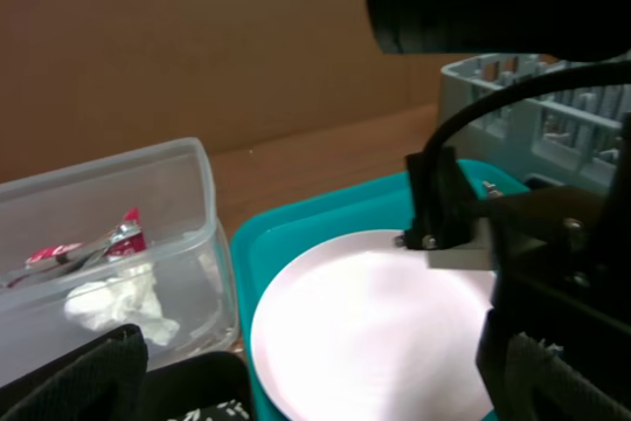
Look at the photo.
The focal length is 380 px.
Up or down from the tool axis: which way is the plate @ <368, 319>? Down.
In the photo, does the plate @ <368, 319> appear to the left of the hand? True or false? False.
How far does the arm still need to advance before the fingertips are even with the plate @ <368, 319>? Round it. 15 centimeters.
